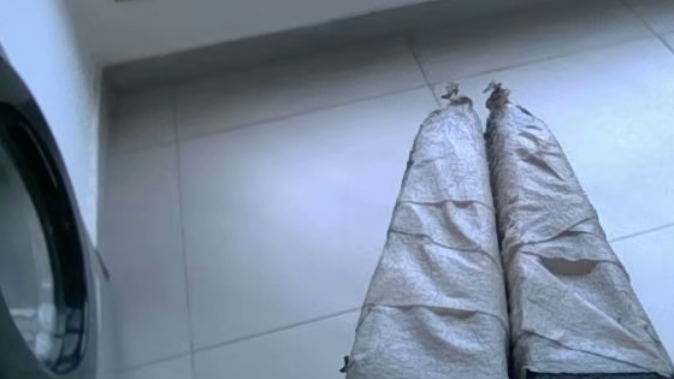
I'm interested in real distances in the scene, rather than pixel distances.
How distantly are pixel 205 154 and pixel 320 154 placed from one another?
26.6 cm

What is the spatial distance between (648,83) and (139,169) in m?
1.18

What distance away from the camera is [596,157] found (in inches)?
63.89

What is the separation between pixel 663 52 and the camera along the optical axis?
1830mm

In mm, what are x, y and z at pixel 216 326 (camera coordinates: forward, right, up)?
(1475, -216, -250)

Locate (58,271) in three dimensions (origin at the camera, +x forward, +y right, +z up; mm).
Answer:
(1158, -390, -115)

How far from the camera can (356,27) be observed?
2068 mm

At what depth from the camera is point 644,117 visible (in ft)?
5.55

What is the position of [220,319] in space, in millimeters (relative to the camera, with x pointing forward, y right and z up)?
(1487, -208, -239)

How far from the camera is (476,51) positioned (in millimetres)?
1920

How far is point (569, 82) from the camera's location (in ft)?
5.89

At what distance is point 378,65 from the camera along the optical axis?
1930 mm

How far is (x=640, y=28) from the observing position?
1896 mm

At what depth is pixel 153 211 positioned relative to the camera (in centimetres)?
170.3
